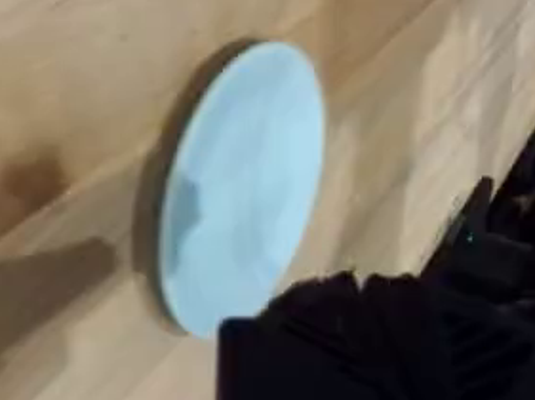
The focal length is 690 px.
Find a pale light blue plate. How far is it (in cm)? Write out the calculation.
Location: (242, 185)
Opposite edges: (192, 333), (288, 44)
Size in the image = √((288 − 192)² + (333 − 44)²) = 305 px
Real size ≈ 11.2 cm
Distance = focal length × real size ÷ size in the image = 690 × 11.2 ÷ 305 = 25.3 cm
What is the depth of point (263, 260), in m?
0.295
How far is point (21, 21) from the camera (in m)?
0.162
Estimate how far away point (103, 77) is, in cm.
19.1
